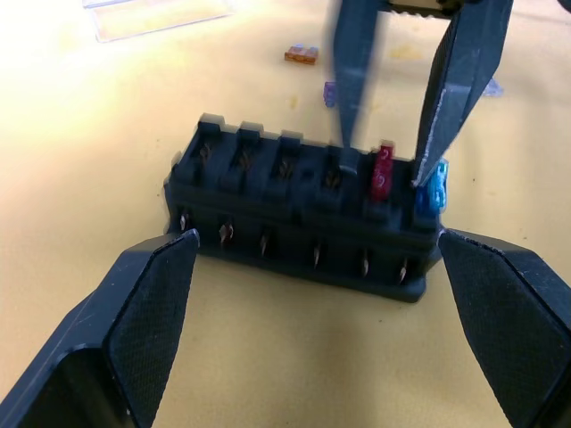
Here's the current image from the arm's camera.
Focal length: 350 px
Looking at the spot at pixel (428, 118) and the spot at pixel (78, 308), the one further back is the spot at pixel (428, 118).
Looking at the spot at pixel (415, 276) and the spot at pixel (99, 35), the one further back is the spot at pixel (99, 35).
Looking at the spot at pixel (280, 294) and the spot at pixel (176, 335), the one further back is the spot at pixel (280, 294).
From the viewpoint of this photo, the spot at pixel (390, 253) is 12 centimetres away.
